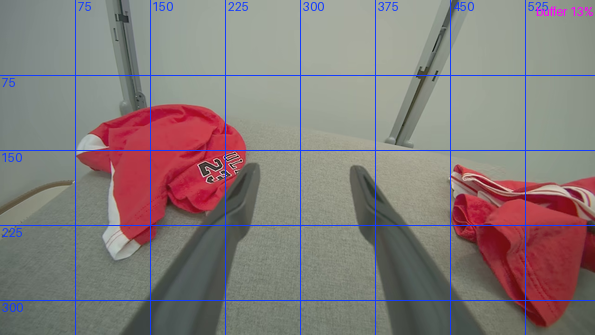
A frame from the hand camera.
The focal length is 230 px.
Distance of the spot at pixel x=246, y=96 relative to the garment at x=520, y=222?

78.5 cm

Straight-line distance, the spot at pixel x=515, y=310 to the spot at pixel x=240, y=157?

34.4 cm

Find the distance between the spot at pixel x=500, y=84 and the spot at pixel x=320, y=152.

75.5 cm

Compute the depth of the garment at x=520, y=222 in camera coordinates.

20.1 cm

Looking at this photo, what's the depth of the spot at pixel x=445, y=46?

69.2 cm

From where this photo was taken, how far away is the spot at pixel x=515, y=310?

20.2 cm

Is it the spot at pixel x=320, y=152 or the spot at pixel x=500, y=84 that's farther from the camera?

The spot at pixel x=500, y=84

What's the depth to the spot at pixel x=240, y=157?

31.9 cm

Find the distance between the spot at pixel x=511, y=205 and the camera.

22.1 cm

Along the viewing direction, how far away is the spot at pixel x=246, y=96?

81.8 cm

